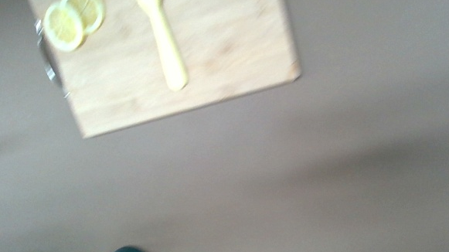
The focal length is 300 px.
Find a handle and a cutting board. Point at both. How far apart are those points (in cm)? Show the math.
Handle: pixel (172, 62), depth ≈ 41.4 cm
Cutting board: pixel (227, 17), depth ≈ 39.3 cm
Difference across the image ≈ 9.4 cm
Depth difference = 41.4 − 39.3 = 2.1 cm
Total distance = √(difference across the image² + depth difference²) = √(9.4² + 2.1²) = 9.6 cm
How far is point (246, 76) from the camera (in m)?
0.409
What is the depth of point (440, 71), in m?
0.382
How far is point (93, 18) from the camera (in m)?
0.415
